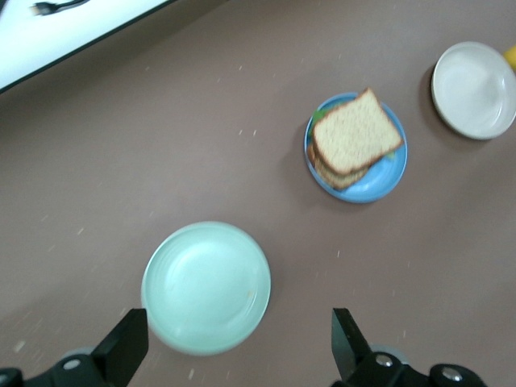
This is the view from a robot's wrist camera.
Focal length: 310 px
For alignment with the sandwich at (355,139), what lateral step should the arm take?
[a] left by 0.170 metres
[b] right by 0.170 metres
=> [b]
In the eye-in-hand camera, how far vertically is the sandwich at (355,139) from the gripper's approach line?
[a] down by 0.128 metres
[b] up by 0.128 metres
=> [b]
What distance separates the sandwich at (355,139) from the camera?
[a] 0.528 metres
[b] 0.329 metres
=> [a]
